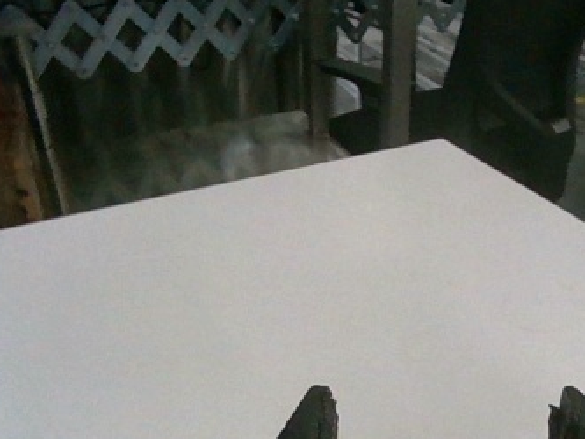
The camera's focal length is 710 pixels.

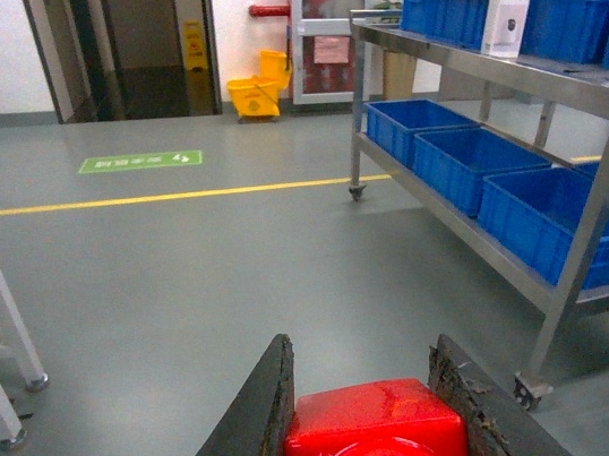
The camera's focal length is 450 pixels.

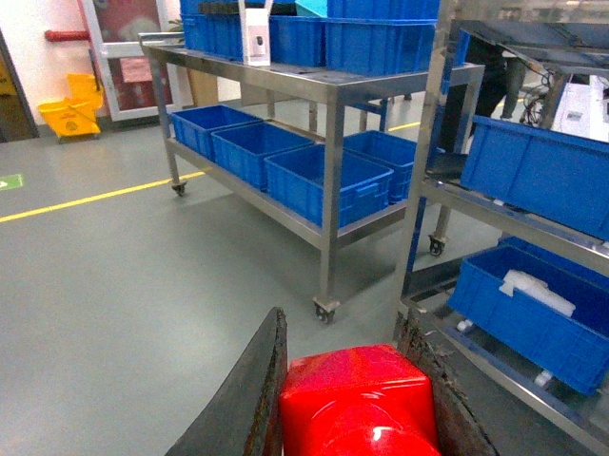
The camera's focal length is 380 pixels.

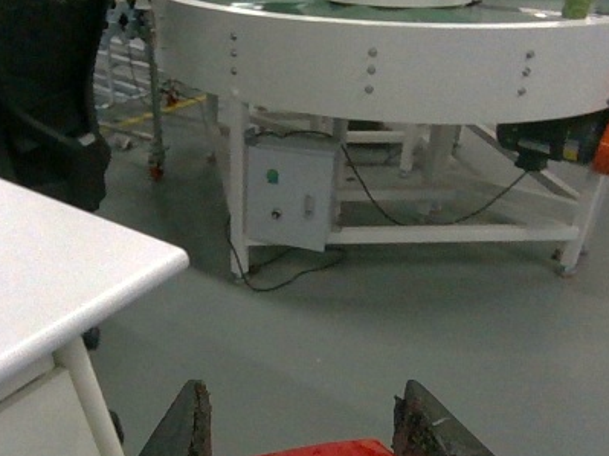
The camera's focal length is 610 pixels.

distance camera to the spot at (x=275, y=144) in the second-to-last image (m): 2.03
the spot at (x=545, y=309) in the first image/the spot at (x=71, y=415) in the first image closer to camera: spot at (x=71, y=415) in the first image
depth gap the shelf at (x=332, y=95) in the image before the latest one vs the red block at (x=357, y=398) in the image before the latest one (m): 0.99
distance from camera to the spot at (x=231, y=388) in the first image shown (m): 0.51
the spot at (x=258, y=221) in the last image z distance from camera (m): 1.91
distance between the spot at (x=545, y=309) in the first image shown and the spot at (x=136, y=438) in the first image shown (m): 0.35
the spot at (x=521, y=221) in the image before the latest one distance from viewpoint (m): 0.85
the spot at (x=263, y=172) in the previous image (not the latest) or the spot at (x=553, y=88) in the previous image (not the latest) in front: spot at (x=553, y=88) in the previous image (not the latest)
